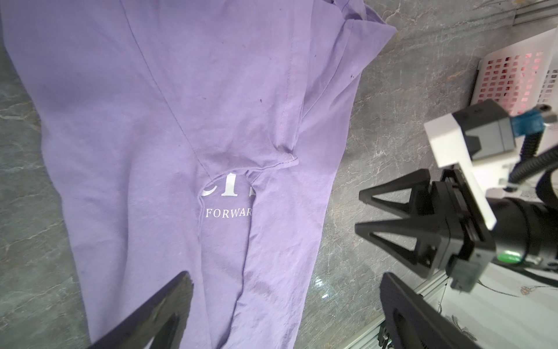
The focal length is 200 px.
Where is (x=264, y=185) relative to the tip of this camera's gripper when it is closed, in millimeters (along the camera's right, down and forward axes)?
(-22, -36, 134)

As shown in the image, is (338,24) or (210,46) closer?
(210,46)

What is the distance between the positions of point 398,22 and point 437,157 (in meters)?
0.232

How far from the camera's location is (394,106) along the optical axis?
32.2 cm

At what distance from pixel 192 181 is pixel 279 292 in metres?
0.203

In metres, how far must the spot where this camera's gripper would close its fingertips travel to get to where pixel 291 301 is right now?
0.255

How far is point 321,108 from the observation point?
0.246m

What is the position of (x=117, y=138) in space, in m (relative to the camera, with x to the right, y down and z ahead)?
(-0.130, -0.025, 0.153)

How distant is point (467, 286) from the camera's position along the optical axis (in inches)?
6.72

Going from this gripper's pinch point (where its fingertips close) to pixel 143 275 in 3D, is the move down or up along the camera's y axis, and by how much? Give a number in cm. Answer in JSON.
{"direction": "down", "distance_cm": 4.3}

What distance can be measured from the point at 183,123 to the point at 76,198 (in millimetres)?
95

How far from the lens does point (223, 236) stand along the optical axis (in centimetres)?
21.8

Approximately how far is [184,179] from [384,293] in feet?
0.574

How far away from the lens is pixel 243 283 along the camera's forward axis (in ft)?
0.817

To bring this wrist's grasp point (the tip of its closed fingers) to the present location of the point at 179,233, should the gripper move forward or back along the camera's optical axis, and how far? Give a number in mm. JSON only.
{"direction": "forward", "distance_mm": 99}

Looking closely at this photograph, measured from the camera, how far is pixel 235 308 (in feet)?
0.832

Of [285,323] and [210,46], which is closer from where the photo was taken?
[210,46]

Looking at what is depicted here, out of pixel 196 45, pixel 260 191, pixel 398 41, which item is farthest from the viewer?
pixel 398 41

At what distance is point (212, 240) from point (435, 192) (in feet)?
0.774

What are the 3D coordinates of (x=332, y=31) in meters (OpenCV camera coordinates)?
(0.058, -0.154, 0.229)

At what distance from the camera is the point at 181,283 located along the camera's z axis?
0.307 ft

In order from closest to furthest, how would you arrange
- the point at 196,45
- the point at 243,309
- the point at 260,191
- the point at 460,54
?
the point at 196,45
the point at 260,191
the point at 243,309
the point at 460,54

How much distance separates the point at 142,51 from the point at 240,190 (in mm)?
138

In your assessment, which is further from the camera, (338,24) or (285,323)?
(285,323)

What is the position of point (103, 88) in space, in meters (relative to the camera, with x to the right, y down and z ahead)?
(-0.131, -0.057, 0.142)

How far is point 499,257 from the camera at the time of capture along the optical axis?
16.9 cm

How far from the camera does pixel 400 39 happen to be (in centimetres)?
29.0
